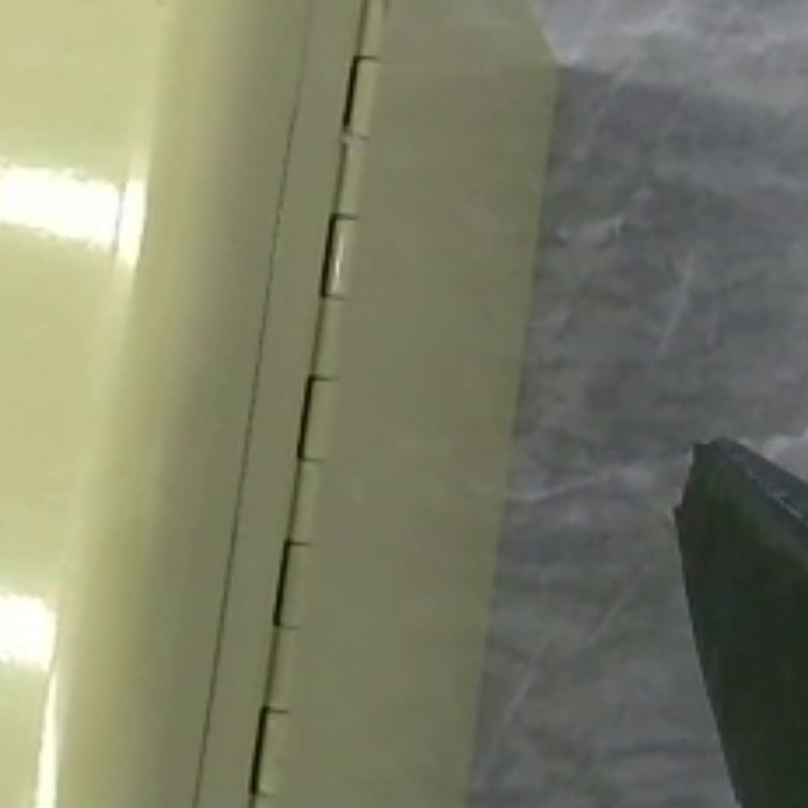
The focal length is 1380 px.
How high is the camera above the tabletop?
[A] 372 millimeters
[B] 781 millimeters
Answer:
A
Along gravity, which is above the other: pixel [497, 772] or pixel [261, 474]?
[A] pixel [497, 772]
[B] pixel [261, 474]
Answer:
B
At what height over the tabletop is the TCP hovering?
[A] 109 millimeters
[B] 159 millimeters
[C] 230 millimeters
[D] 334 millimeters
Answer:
C
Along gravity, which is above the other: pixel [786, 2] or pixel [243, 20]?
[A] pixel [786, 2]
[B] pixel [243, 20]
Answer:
B
